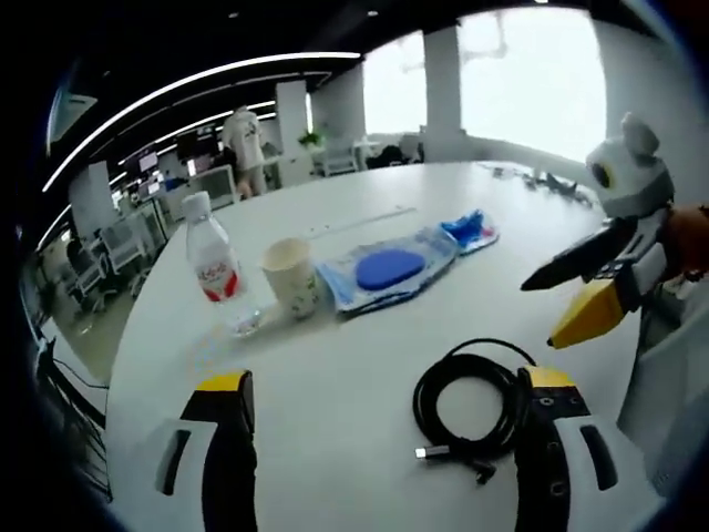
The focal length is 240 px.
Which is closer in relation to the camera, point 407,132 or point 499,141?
point 499,141

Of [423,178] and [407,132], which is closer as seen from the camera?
[423,178]

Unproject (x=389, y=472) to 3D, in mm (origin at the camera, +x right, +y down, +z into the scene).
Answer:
(9, 152, 132)

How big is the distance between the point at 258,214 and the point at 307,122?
524.9 centimetres

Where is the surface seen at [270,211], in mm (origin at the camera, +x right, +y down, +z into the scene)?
(-339, -197, 673)

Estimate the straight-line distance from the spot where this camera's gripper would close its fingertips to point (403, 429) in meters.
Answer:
0.09

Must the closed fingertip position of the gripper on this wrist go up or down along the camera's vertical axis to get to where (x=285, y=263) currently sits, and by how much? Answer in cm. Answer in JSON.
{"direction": "up", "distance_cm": 6.3}

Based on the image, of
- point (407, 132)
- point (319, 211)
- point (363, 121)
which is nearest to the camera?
point (319, 211)

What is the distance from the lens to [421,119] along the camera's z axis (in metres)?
2.79

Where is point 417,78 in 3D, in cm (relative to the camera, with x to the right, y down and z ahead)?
(55.0, -276.3, 244.9)

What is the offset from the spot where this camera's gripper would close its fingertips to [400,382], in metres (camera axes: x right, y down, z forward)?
(0.023, 0.052, 0.079)

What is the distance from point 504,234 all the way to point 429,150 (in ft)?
3.77

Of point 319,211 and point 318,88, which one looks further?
point 318,88

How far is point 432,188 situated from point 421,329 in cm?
61.9

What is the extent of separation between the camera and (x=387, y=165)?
2.51 m

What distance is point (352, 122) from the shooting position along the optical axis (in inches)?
160.96

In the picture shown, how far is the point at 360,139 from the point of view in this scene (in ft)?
10.39

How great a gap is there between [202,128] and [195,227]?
3.27 m

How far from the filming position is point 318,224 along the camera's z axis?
1.758 ft

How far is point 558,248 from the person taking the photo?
1.282 ft

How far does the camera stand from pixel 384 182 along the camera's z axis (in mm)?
852

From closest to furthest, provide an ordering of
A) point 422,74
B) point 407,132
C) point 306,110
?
point 422,74 < point 407,132 < point 306,110

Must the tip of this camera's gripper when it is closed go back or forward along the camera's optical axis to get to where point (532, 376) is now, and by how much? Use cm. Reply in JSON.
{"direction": "back", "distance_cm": 3.7}

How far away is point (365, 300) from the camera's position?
288 millimetres

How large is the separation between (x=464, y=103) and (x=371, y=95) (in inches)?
80.79

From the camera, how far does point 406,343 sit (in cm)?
24.3

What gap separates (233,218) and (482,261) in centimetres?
74.7
